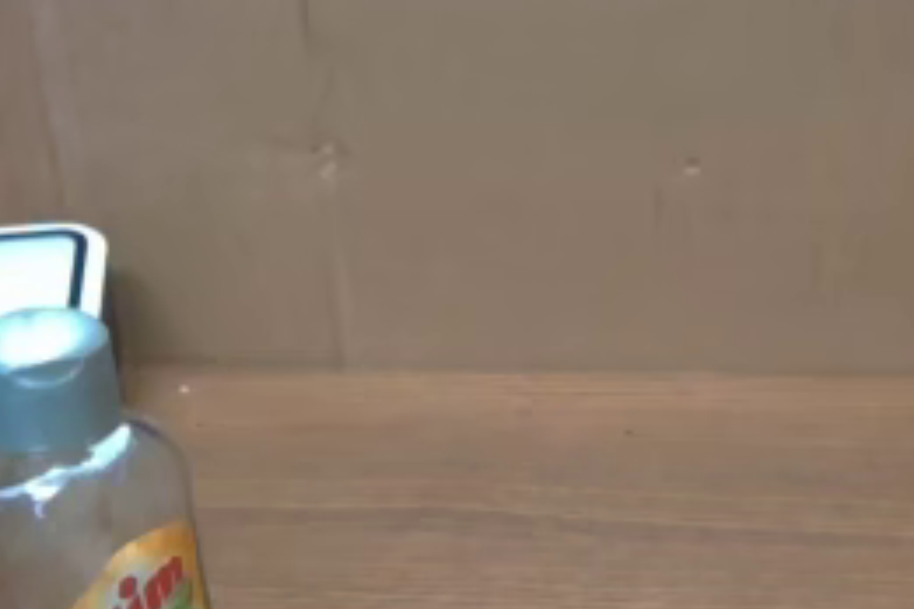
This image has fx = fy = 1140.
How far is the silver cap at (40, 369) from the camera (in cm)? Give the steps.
Physical size ≈ 3.3 cm
Edge pixels: (32, 309), (53, 451)
Size in pixels = √((53 - 32)² + (451 - 309)²) = 144 px
Depth = focal length · physical size / size in pixels = 1140 · 3.3 / 144 = 26.1 cm
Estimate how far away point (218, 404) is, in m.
0.60
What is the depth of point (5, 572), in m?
0.26
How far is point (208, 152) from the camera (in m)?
0.60
